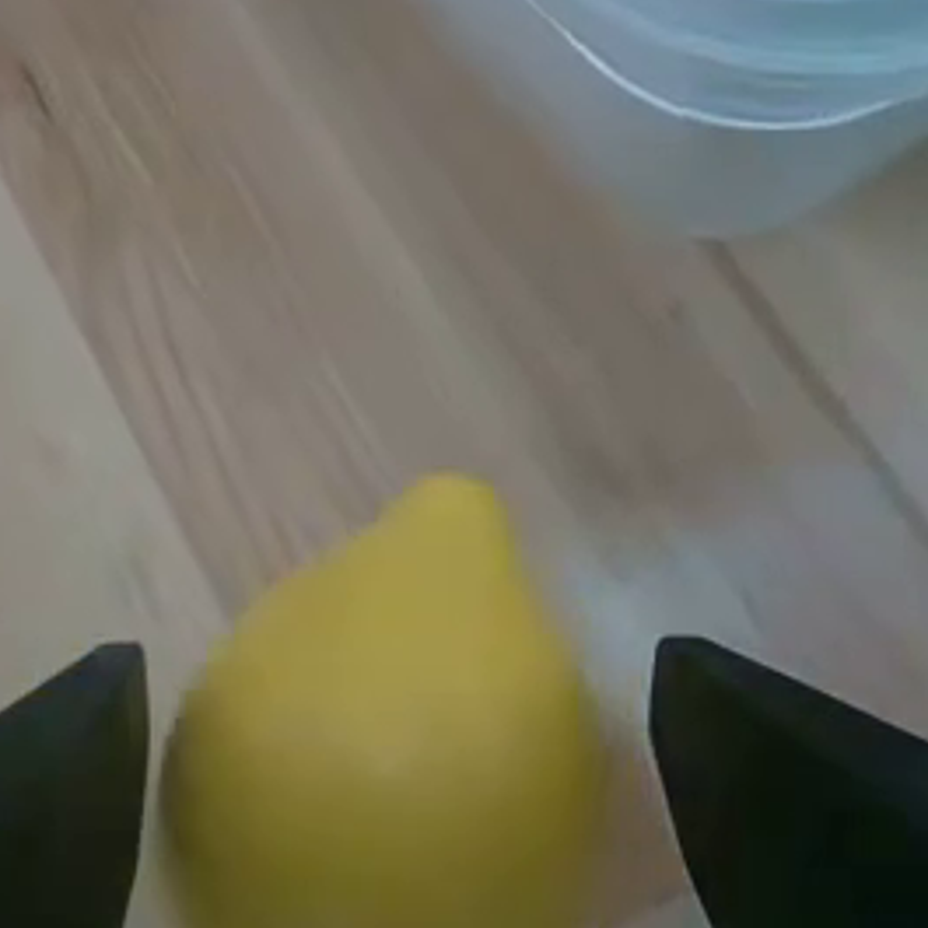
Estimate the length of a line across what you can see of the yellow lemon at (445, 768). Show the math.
Actual size ~ 4.3 cm
Endpoints: (178, 902), (591, 696)
Size in the image = sqrt((591 - 178)**2 + (902 - 696)**2) = 462 px
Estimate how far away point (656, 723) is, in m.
0.105
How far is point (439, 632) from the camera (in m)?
0.105
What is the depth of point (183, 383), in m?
0.153
